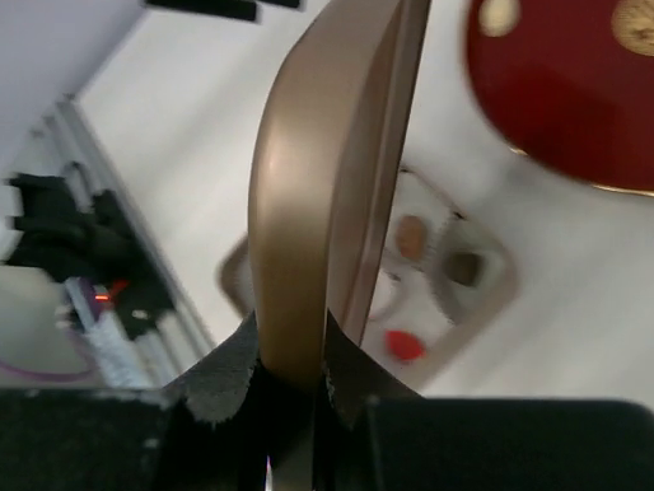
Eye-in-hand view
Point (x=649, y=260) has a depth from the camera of 34.2 centimetres.
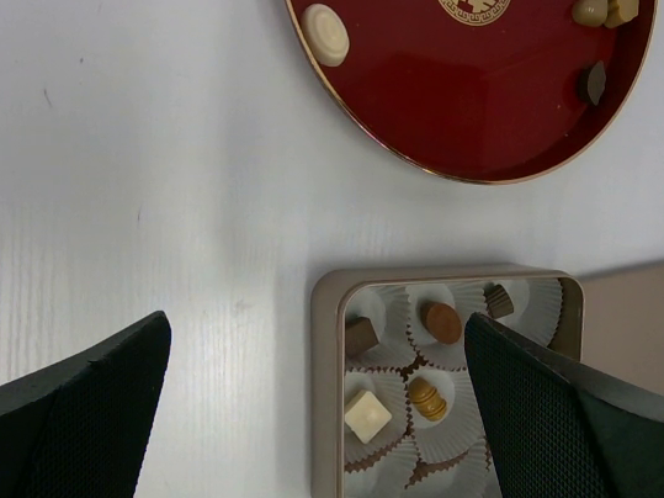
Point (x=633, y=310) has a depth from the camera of 42.6 centimetres.
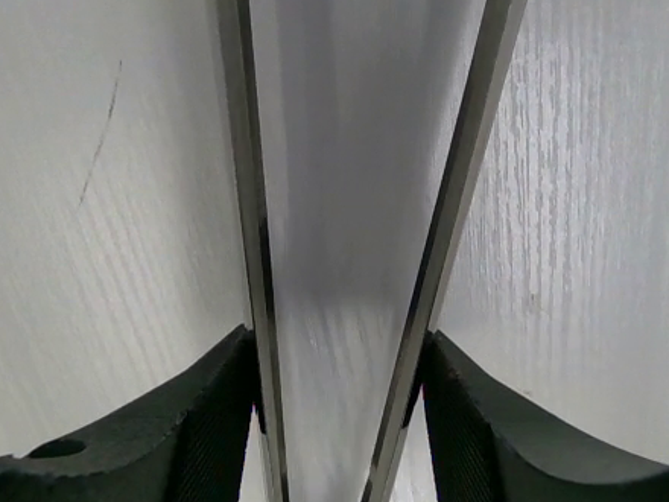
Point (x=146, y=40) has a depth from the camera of 12.7 centimetres.
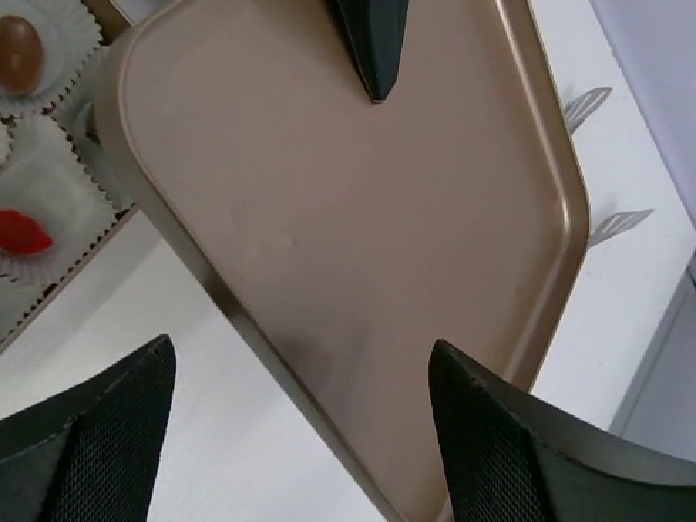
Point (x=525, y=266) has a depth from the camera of 25.4 centimetres.
